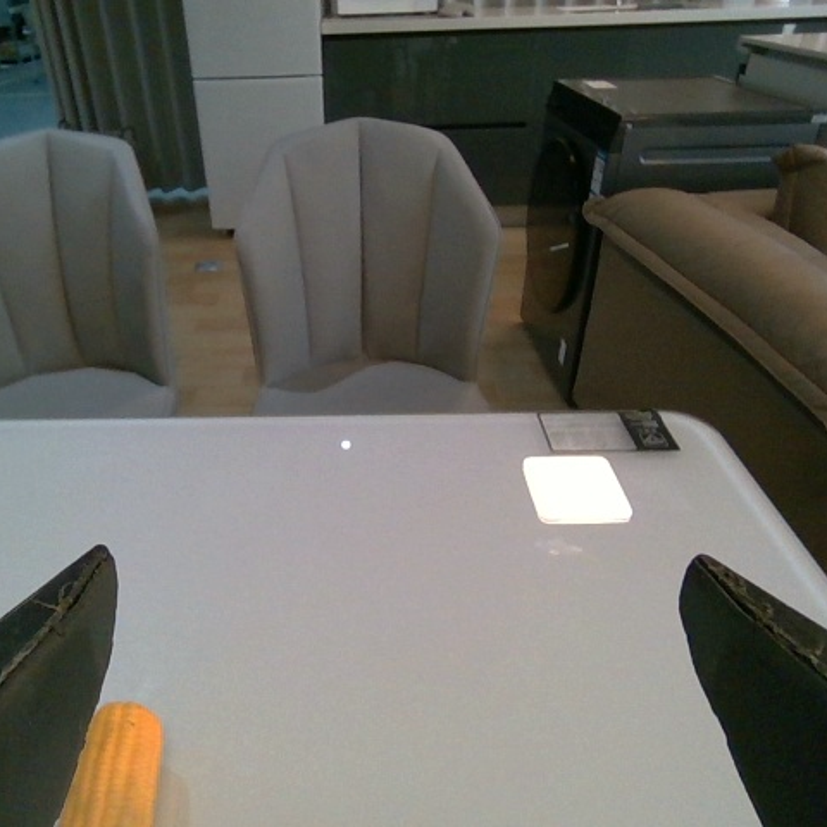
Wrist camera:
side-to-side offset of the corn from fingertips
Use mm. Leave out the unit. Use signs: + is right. -132
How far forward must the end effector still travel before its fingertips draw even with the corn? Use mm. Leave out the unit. 142
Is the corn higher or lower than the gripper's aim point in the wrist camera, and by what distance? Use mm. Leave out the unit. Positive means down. +288
